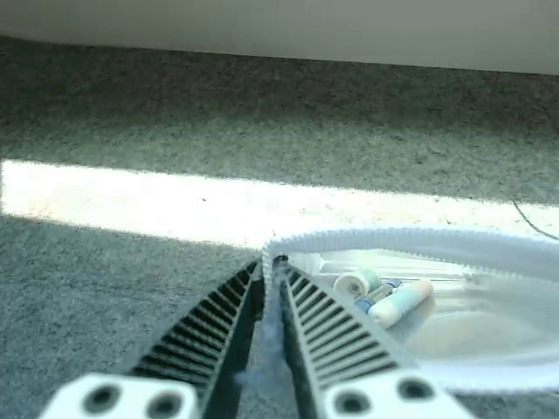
How big is the depth gap between the point at x=213, y=73 and the point at x=202, y=347?
About 9.3 inches further away.

How big is the depth gap between the point at x=324, y=76 and the point at x=224, y=310?
About 8.7 inches further away.

the camera and the carpet at x=132, y=105 less than 20 inches apart? (yes/no)
Yes.

